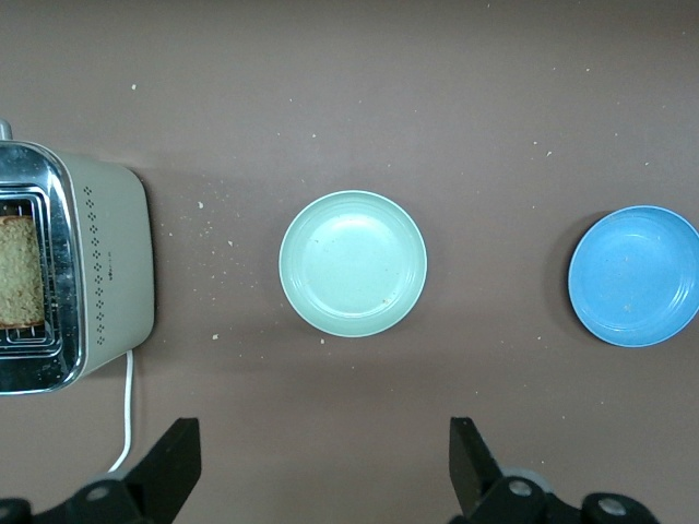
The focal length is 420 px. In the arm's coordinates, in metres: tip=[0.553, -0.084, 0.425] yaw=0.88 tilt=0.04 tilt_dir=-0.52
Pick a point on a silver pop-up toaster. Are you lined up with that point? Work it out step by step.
Silver pop-up toaster: pixel (83, 202)
Going straight down, the gripper lands at: (344, 272)
Error right in the image ≈ -0.257 m
Error up in the image ≈ 0.098 m
Image right, in the arm's axes = (cos(yaw), sin(yaw)) = (cos(0.88), sin(0.88)) = (0.637, 0.771)
Image up, in the arm's axes = (-sin(yaw), cos(yaw)) = (-0.771, 0.637)
Move = error right × image right + error up × image up = -0.257 × (0.637, 0.771) + 0.098 × (-0.771, 0.637) = (-0.239, -0.136) m
Goal = tip + move = (0.553, -0.084) + (-0.239, -0.136) = (0.314, -0.220) m
Distance to move = √((-0.239)² + (-0.136)²) = 0.275 m
Lined up (within 0.02 m)? 0.275 ≥ 0.02, so no
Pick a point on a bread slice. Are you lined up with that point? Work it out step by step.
Bread slice: pixel (20, 264)
Going straight down, the gripper lands at: (344, 272)
Error right in the image ≈ -0.304 m
Error up in the image ≈ 0.039 m
Image right, in the arm's axes = (cos(yaw), sin(yaw)) = (cos(0.88), sin(0.88)) = (0.637, 0.771)
Image up, in the arm's axes = (-sin(yaw), cos(yaw)) = (-0.771, 0.637)
Move = error right × image right + error up × image up = -0.304 × (0.637, 0.771) + 0.039 × (-0.771, 0.637) = (-0.224, -0.210) m
Goal = tip + move = (0.553, -0.084) + (-0.224, -0.210) = (0.329, -0.294) m
Distance to move = √((-0.224)² + (-0.210)²) = 0.307 m
Lined up (within 0.02 m)? 0.307 ≥ 0.02, so no
